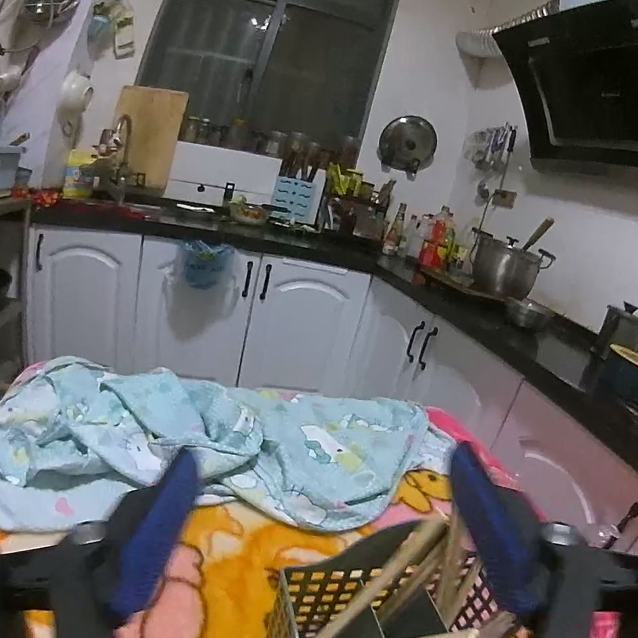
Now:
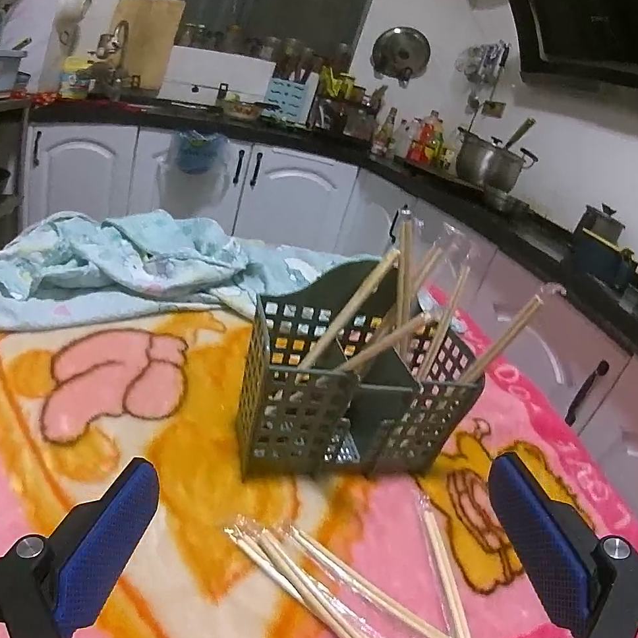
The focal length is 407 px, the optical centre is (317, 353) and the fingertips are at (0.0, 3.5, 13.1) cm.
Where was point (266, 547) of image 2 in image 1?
out of view
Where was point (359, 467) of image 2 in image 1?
out of view
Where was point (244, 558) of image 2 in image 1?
out of view
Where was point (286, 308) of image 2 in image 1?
[313, 575]
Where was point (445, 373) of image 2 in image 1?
[474, 610]
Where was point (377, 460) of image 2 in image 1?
out of view
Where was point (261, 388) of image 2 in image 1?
out of view
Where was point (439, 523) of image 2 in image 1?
out of view
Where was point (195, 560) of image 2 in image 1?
out of view
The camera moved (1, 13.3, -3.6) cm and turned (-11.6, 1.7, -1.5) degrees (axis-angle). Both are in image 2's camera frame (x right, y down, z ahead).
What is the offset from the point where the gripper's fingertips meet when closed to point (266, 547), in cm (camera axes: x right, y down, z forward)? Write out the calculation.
Same point in image 1: out of view, so can't triangulate
Depth by eye ≈ 25.5 cm
Right of the camera ≈ -3.5 cm
Down from the camera ≈ 13.3 cm
Offset = (right, down, depth) - fingertips = (-3.5, 13.3, 25.5) - (0.0, 3.5, 13.1) = (-3.5, 9.8, 12.4) cm
Between the fingers? no
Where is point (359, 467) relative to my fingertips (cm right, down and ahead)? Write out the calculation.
Same point in image 1: out of view, so can't triangulate
Depth by eye ≈ 33.4 cm
Right of the camera ≈ 3.5 cm
Down from the camera ≈ 9.6 cm
Offset = (right, down, depth) - fingertips = (3.5, 9.6, 33.4) - (0.0, 3.5, 13.1) = (3.5, 6.1, 20.3) cm
Between the fingers? no
